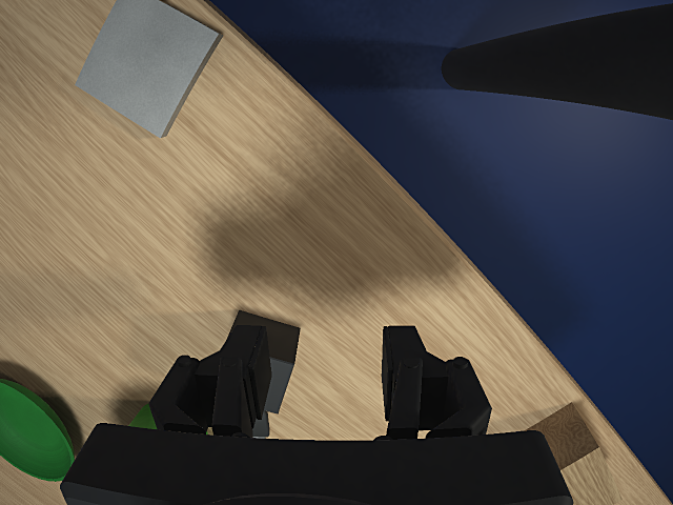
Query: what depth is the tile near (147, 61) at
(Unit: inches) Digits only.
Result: 7.0
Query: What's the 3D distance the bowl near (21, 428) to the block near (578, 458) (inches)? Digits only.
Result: 15.4
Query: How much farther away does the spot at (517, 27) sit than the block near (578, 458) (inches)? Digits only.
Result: 24.1
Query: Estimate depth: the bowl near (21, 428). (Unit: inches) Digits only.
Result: 10.7
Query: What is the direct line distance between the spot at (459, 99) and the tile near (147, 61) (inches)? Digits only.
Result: 32.7
